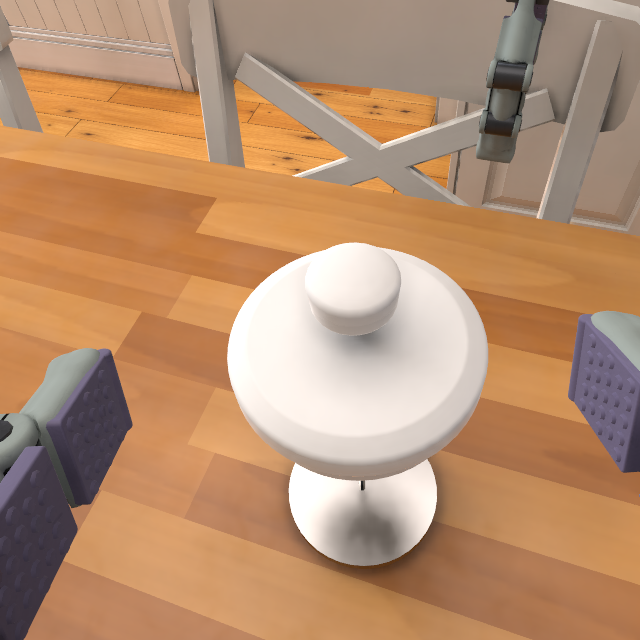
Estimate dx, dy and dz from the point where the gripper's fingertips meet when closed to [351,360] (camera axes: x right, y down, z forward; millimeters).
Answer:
(6, 3, 70)

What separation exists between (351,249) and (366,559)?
0.658ft

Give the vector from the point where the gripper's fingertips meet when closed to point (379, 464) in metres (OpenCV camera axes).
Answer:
(0.014, 0.036, 0.054)

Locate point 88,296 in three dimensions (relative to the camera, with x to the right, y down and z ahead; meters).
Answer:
(-0.182, -0.018, 0.461)

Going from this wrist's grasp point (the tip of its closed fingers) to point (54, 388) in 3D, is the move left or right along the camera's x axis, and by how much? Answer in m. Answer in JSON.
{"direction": "left", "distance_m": 0.060}

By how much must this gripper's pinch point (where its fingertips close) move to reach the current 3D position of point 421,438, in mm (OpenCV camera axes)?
(28, 27, 55)

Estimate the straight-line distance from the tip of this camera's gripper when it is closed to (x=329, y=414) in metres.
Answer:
0.062

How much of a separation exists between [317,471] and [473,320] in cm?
8.1

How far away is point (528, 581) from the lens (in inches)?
12.46

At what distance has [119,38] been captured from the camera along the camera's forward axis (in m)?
2.219

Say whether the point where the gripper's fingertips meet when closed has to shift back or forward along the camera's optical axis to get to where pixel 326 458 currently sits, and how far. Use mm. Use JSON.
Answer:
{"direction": "forward", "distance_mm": 54}

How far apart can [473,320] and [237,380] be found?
0.090 metres

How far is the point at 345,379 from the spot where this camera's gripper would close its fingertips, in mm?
66

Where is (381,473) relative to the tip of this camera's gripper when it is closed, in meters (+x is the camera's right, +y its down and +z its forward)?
(0.015, 0.041, 0.060)

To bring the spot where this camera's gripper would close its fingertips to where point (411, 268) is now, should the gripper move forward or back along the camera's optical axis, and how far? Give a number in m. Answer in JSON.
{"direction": "forward", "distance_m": 0.095}

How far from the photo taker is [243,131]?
6.930ft

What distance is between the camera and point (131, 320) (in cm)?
44.3

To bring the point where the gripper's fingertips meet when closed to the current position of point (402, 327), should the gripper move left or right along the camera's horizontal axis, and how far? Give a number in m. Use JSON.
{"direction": "right", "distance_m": 0.025}

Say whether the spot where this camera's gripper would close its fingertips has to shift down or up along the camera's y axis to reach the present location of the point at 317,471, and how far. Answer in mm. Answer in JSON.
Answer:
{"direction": "down", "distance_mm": 45}

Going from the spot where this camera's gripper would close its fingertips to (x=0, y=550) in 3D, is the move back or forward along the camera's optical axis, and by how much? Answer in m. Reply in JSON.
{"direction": "back", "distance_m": 0.049}
